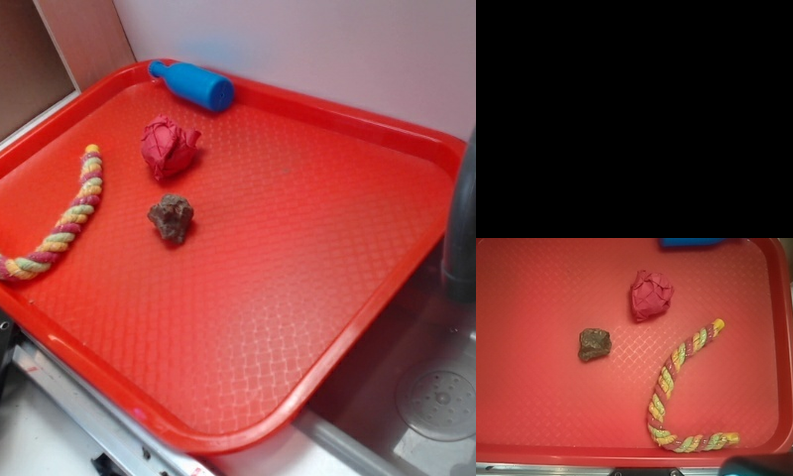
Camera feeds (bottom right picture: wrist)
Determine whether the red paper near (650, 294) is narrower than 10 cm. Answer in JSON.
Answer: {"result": true}
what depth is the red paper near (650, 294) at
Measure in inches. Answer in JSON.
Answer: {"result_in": 10.3}
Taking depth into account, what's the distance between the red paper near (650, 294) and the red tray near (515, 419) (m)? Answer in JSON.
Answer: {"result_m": 0.204}
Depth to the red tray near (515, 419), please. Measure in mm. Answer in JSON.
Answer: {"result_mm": 285}
